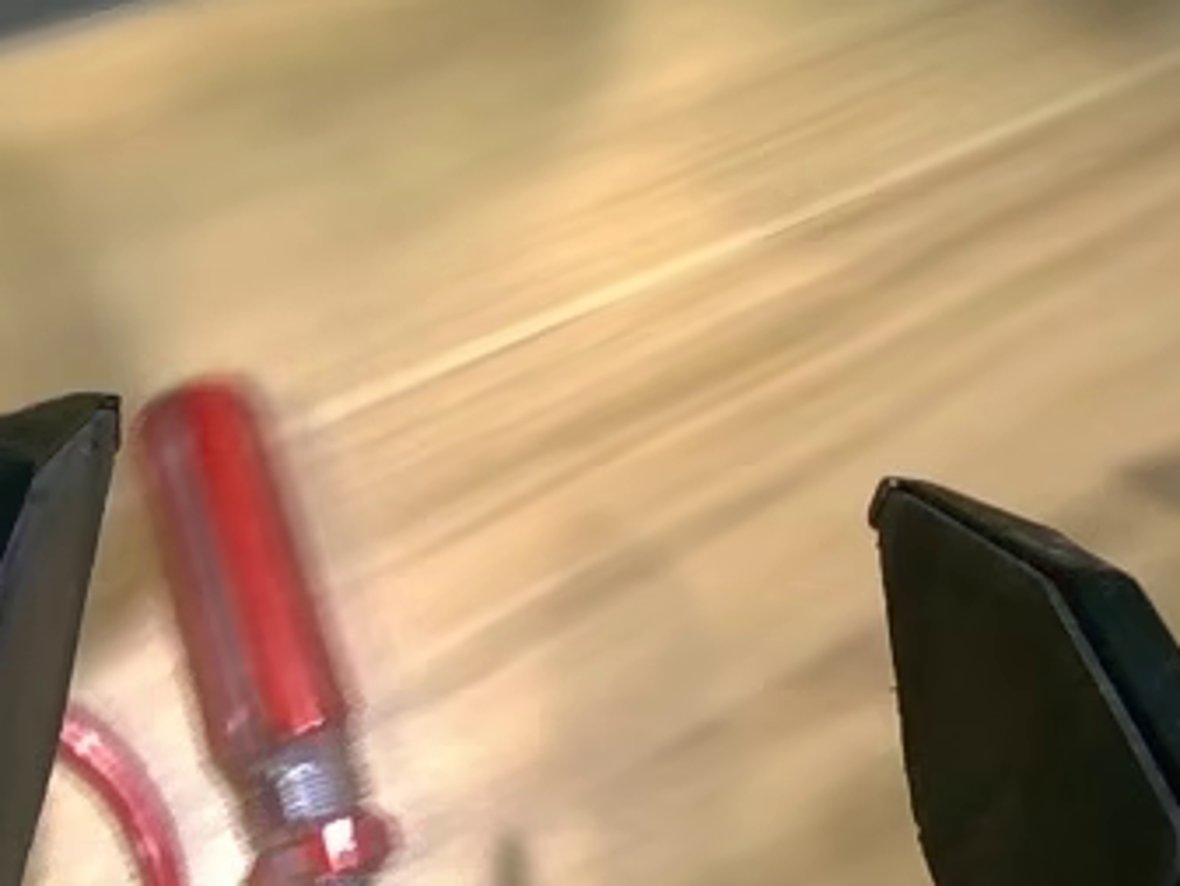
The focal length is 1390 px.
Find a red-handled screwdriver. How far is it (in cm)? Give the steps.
Position in the image: (243, 593)
Endpoints: (187, 664), (321, 623)
Span in pixels = √((321 - 187)² + (664 - 623)²) = 140 px
Actual span ≈ 2.3 cm
Distance = focal length × actual span / span in pixels = 1390 × 2.3 / 140 = 22.8 cm
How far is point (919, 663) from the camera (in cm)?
11.6
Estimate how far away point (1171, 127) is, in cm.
30.3
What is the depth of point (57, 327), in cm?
25.1
